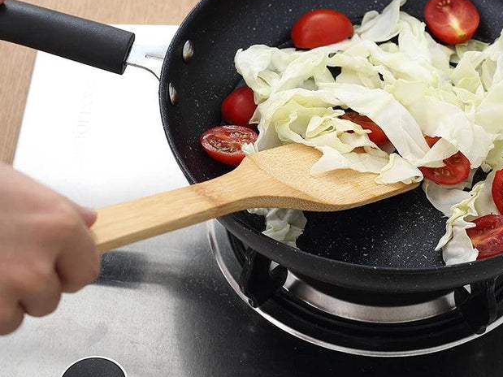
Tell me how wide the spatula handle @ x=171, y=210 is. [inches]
It measures about 0.8 in.

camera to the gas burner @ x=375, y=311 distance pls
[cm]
Its depth is about 82.2 cm.

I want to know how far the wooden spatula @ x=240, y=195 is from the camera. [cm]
It's about 73.4 cm away.

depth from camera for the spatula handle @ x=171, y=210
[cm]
Looks like 68.6 cm.

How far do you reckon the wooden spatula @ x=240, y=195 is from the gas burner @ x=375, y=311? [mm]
Estimated: 151 mm.

